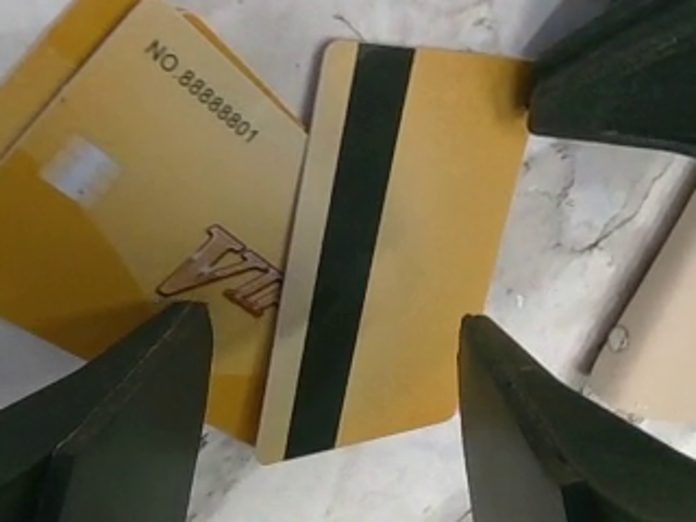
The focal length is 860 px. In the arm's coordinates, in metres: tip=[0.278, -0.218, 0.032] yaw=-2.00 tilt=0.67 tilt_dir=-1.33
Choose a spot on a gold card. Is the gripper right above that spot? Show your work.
Gold card: at (142, 196)
Going straight down, the gripper lands at: (284, 295)
Offset right in the image ≈ -0.024 m
Offset up in the image ≈ 0.026 m
Image right, in the arm's axes = (cos(yaw), sin(yaw)) = (cos(-2.00), sin(-2.00)) = (-0.416, -0.909)
Image up, in the arm's axes = (-sin(yaw), cos(yaw)) = (0.909, -0.416)
Move = offset right × image right + offset up × image up = -0.024 × (-0.416, -0.909) + 0.026 × (0.909, -0.416) = (0.034, 0.011) m
Goal = tip + move = (0.278, -0.218) + (0.034, 0.011) = (0.312, -0.207) m
Length of the move = √(0.034² + 0.011²) = 0.036 m
Lined up (within 0.02 m)? 0.036 ≥ 0.02, so no
